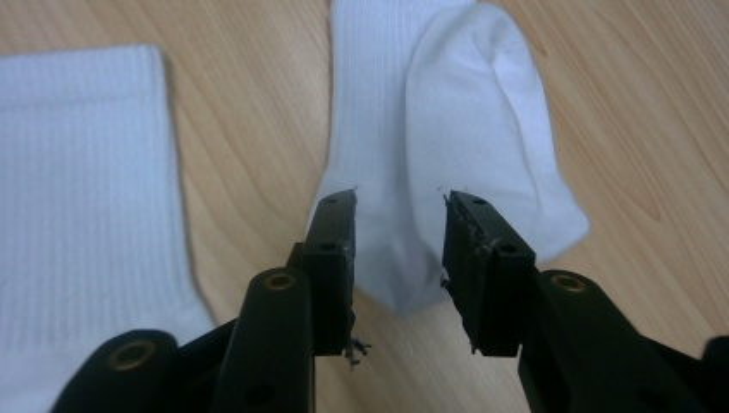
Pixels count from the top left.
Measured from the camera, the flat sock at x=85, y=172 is 12.9 cm away.
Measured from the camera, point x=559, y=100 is 18.5 cm away.
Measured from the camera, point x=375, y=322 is 14.3 cm away.
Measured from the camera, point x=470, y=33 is 14.5 cm away.
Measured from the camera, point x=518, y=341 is 7.7 cm away.
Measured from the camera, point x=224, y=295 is 13.3 cm away.
